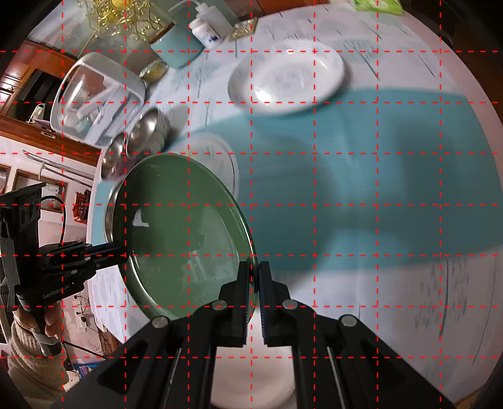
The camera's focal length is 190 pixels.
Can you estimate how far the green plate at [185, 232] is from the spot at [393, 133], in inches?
9.5 inches
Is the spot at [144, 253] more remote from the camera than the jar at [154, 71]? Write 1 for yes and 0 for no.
0
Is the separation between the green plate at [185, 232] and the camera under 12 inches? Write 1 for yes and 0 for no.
1
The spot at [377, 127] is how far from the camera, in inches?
6.9 inches
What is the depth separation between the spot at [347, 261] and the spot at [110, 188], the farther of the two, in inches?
10.4 inches
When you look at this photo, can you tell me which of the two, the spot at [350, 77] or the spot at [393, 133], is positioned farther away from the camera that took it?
The spot at [350, 77]
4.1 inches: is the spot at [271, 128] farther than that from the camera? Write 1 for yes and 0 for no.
1
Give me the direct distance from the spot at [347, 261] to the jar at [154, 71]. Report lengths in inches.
26.7 inches
